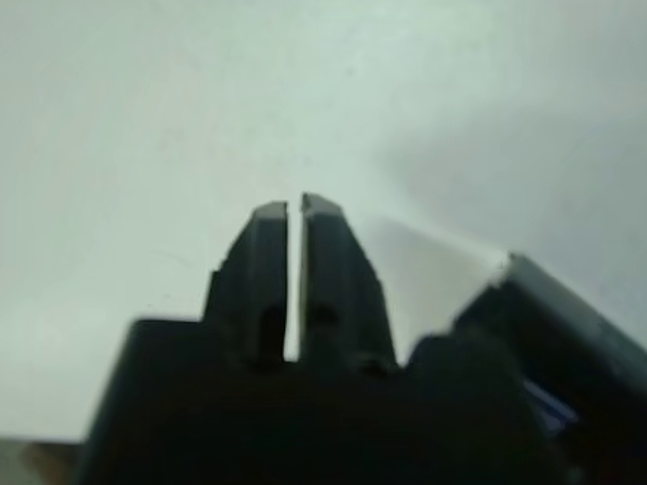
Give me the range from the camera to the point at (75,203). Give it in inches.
10 inches

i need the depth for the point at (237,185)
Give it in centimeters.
17 centimeters

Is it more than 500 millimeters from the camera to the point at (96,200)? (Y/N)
N

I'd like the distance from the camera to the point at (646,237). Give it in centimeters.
11 centimeters

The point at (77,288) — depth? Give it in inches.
10 inches

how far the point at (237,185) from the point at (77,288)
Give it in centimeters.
15 centimeters

